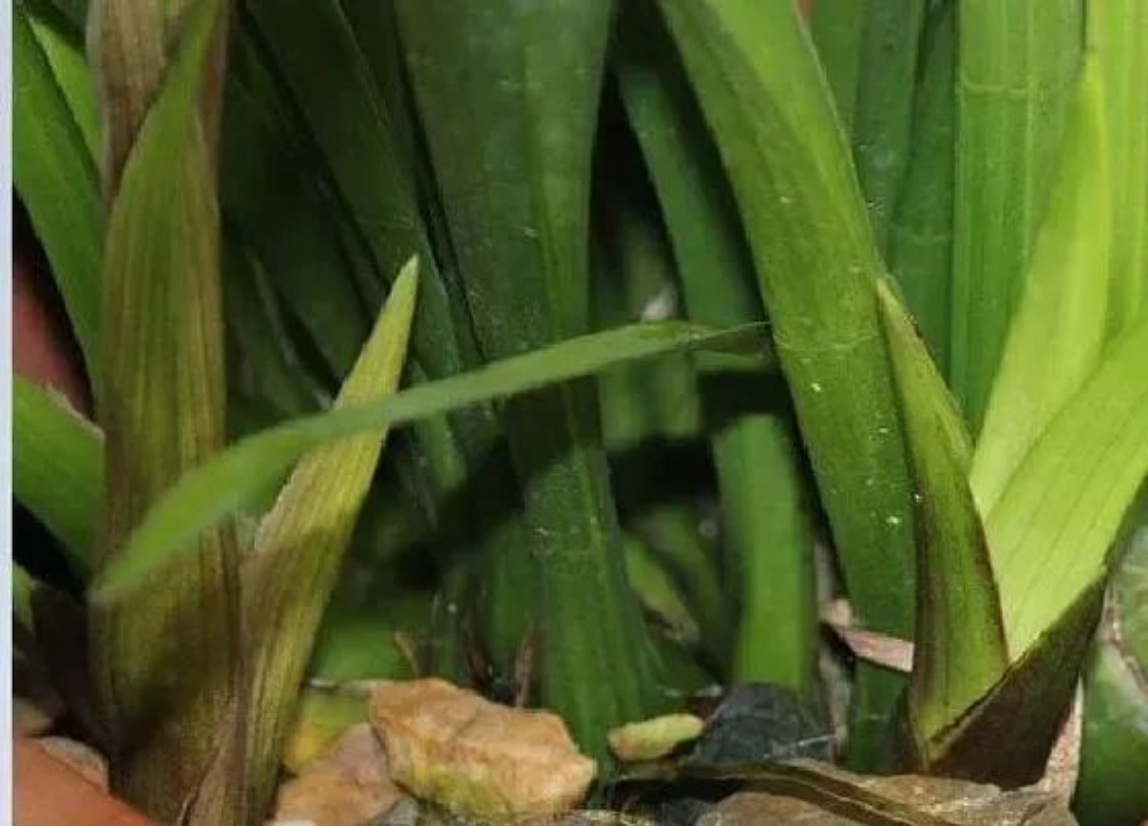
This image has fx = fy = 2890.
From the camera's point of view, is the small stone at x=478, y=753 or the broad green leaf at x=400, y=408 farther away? the small stone
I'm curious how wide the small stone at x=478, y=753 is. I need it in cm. 1.2cm
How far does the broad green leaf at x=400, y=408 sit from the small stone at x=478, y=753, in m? 0.059m
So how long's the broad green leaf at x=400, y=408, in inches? 2.3in
